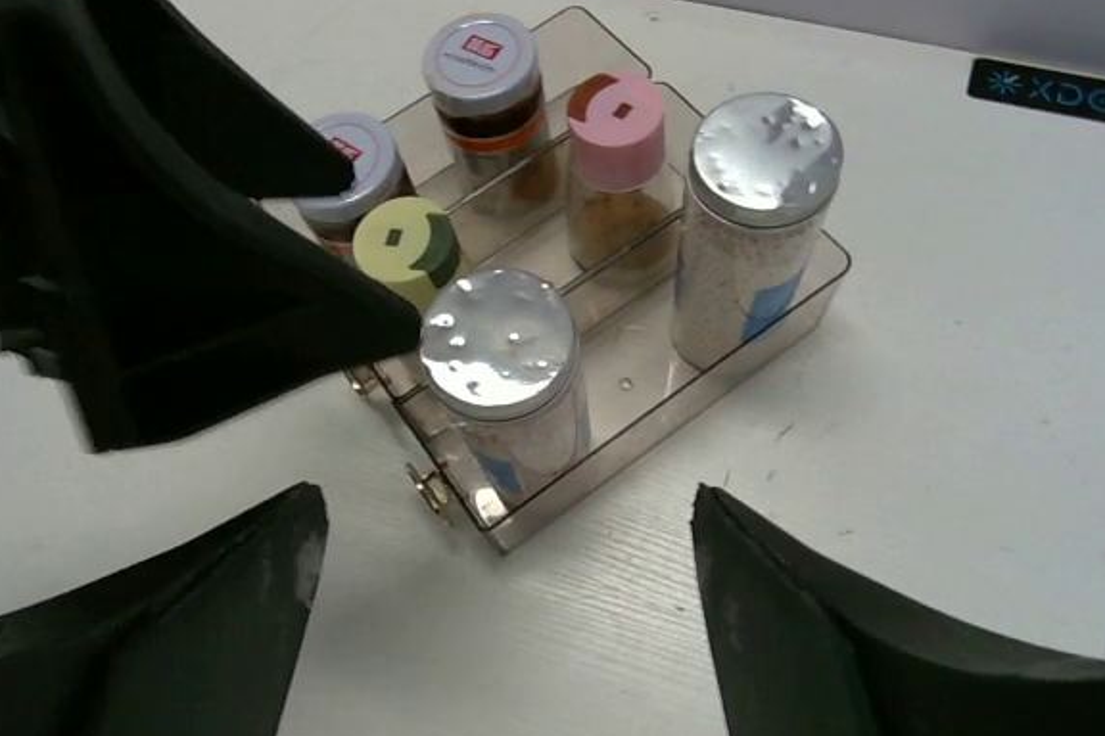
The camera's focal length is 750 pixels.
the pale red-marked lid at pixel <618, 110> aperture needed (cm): 4.4
